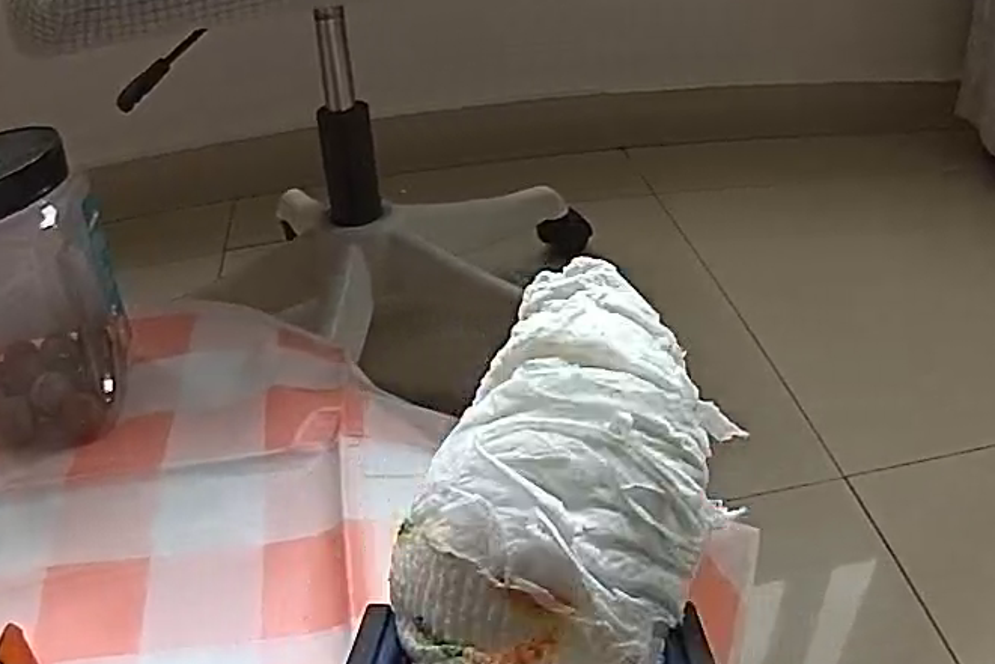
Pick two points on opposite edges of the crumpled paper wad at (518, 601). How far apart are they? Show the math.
Physical span ≈ 3.4 cm
Edges: (390, 582), (675, 625)
Span in the image = √((675 - 390)² + (625 - 582)²) = 288 px
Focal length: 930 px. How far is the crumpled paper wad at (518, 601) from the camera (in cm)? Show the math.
Depth = focal length × physical span / span in the image = 930 × 3.4 / 288 = 11.0 cm
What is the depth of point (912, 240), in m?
1.146
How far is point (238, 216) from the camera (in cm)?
126.8
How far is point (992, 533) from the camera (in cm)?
74.1
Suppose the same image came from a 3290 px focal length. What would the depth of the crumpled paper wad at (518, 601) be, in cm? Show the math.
Depth = focal length × physical span / span in the image = 3290 × 3.4 / 288 = 38.8 cm
